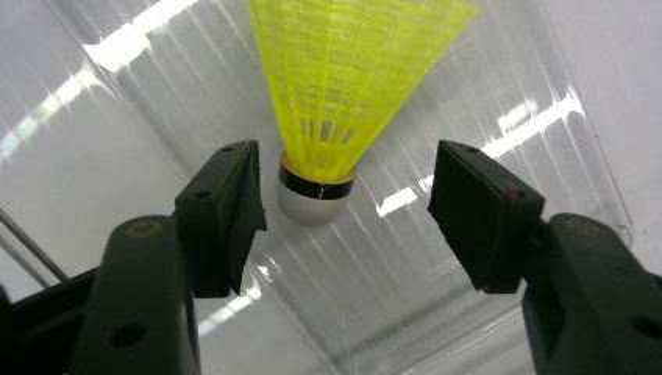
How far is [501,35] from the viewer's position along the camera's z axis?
0.13m

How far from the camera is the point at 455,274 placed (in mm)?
153

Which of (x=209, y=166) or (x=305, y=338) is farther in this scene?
(x=305, y=338)

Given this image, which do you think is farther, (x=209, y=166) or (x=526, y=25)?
(x=526, y=25)

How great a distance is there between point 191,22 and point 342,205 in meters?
0.09

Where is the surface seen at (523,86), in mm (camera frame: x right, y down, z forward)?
(78, -41, 137)

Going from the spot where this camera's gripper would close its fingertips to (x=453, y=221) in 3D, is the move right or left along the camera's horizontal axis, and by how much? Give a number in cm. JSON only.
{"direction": "right", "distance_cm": 3.1}

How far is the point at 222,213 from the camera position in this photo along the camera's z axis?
0.08m

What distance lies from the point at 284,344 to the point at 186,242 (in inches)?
3.93

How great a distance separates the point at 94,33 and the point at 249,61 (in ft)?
0.18

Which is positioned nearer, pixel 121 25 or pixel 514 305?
pixel 121 25

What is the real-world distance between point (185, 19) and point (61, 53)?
4.7 cm

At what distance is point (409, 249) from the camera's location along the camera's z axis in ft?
0.49

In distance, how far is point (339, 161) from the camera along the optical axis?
4.15 inches

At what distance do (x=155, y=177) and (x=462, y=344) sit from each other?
0.516 feet

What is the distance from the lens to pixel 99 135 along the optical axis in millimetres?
131

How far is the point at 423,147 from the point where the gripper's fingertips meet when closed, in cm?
4.8

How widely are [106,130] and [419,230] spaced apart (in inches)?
5.23

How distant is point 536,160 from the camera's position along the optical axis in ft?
0.47

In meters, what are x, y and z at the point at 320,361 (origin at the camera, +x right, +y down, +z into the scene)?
(-0.005, 0.081, 0.158)

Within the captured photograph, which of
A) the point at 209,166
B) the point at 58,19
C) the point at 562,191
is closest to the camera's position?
the point at 209,166

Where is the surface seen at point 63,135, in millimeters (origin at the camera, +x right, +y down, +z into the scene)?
(-104, -20, 130)

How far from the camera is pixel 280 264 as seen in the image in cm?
14.6

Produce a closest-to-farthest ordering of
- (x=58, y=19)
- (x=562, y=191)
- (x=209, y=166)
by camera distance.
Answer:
(x=209, y=166) < (x=58, y=19) < (x=562, y=191)

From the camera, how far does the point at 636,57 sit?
13.8 centimetres

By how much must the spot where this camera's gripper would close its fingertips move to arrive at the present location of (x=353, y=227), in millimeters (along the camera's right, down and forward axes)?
(5, 21, 37)

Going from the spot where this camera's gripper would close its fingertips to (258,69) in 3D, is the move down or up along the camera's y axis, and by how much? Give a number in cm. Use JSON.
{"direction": "up", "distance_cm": 4.1}
